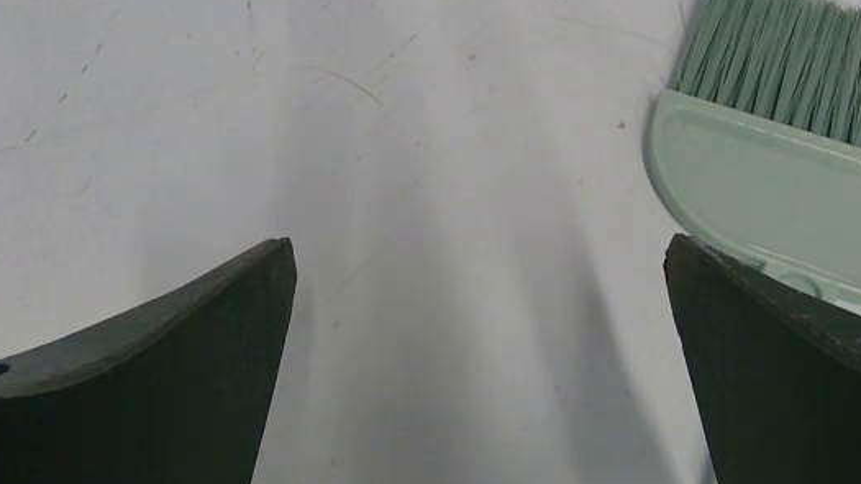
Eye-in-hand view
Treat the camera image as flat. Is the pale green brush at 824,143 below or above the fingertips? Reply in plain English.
In the camera image, the pale green brush at 824,143 is above the fingertips.
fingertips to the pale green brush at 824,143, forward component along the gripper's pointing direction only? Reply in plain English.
About 7.0cm along the axis.
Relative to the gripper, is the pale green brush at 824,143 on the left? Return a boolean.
false
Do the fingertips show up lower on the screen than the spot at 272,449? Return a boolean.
False.
